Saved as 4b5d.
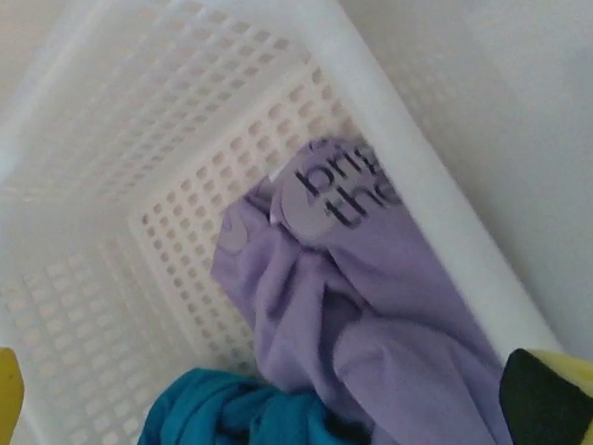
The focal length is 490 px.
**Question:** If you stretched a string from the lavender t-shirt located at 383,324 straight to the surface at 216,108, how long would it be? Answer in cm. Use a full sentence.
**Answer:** The surface at 216,108 lies at a distance from the lavender t-shirt located at 383,324 of about 14.2 cm.

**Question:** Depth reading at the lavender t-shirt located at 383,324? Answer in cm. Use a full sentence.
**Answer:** The depth of the lavender t-shirt located at 383,324 is 18.8 cm.

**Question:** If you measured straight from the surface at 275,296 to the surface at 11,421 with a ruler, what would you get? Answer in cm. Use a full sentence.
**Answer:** Going straight from the surface at 275,296 to the surface at 11,421 covers 14.0 cm.

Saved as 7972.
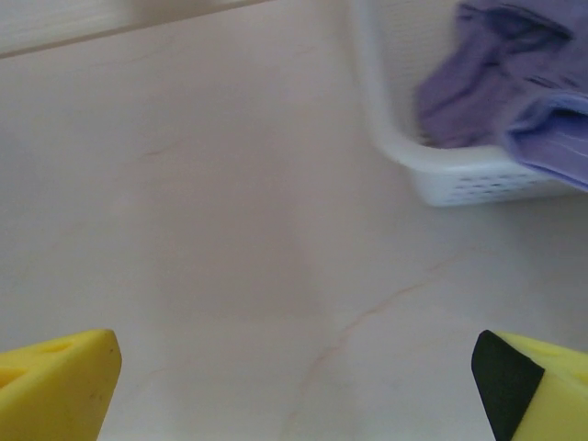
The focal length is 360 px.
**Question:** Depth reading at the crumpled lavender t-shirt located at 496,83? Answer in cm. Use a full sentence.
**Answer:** The crumpled lavender t-shirt located at 496,83 sits 27.6 cm from the camera.

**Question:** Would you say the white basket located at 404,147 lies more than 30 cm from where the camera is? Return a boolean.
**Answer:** false

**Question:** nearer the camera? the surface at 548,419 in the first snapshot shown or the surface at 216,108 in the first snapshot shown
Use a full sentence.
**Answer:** Comparing how far the surface at 548,419 in the first snapshot shown and the surface at 216,108 in the first snapshot shown are from the camera, the nearer is the surface at 548,419 in the first snapshot shown.

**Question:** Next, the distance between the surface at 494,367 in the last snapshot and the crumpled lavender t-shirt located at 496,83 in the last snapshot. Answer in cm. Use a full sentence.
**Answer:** From the surface at 494,367 in the last snapshot to the crumpled lavender t-shirt located at 496,83 in the last snapshot it is 26.1 cm.

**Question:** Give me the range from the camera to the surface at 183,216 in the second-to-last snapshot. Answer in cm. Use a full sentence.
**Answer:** The surface at 183,216 in the second-to-last snapshot lies at roughly 31.1 cm from the camera.

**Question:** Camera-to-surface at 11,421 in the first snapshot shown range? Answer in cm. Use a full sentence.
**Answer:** From the lens, the surface at 11,421 in the first snapshot shown is about 9.0 cm away.

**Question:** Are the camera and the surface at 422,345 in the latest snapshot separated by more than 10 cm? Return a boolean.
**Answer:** true

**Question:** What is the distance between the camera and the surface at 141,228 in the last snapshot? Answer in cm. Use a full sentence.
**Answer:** The estimated depth of the surface at 141,228 in the last snapshot from the camera is 31.7 cm.

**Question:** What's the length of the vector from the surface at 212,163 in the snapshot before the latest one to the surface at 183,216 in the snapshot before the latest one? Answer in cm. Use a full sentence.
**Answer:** The vector from the surface at 212,163 in the snapshot before the latest one to the surface at 183,216 in the snapshot before the latest one has a length of 4.5 cm.

